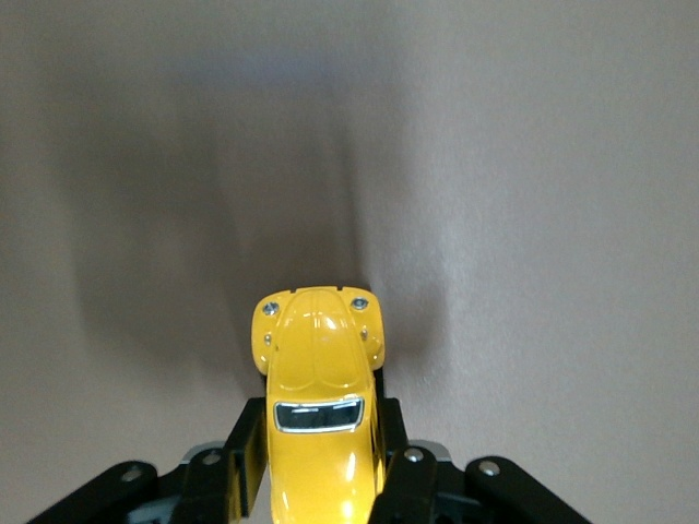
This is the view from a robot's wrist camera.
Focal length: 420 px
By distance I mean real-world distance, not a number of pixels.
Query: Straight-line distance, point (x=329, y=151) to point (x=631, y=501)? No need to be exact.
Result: 0.19 m
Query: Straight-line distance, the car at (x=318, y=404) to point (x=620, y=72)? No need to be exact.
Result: 0.15 m
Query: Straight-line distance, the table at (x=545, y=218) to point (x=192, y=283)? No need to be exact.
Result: 0.13 m
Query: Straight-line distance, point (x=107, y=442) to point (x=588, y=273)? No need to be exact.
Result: 0.20 m
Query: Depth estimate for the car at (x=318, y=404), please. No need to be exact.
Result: 0.13 m
